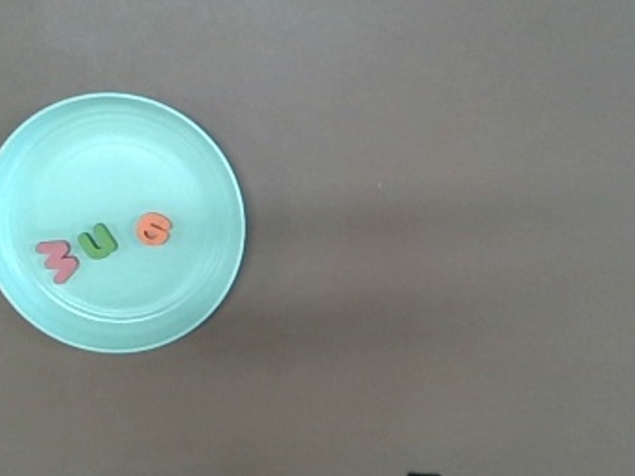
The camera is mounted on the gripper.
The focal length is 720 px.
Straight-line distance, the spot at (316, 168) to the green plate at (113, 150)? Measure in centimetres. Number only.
15.6
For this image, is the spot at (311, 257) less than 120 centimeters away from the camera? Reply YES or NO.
YES
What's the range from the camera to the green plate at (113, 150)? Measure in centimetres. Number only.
53.1
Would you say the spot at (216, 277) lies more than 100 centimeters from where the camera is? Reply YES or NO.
NO
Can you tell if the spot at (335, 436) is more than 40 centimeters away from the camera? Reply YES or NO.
YES
